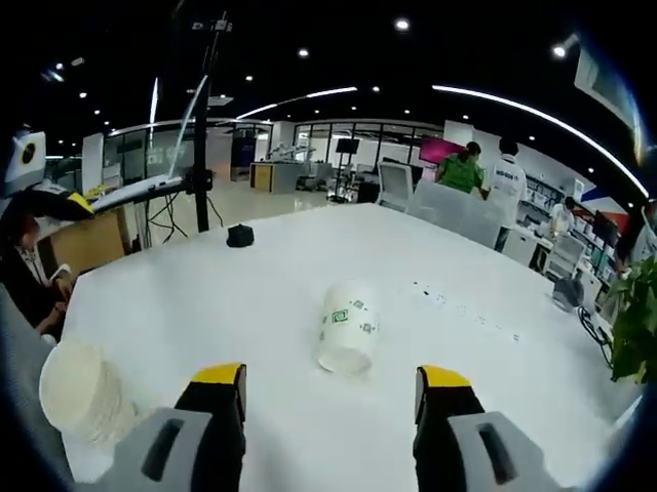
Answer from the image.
Pixel <210, 166> appears at a camera distance of 472 cm.
Out of the tripod at <200, 154> and pixel <315, 188>, closest to the camera is the tripod at <200, 154>.
Comparing pixel <491, 132> with pixel <170, 343>, the nearer to the camera is pixel <170, 343>.
Between pixel <408, 108> and pixel <371, 164>, the one closer to the camera is pixel <408, 108>.
In the real scene, pixel <315, 188> and the tripod at <200, 154> are separated by 465 cm, point to point.
Pixel <189, 339> has a depth from the camera of 20 cm.
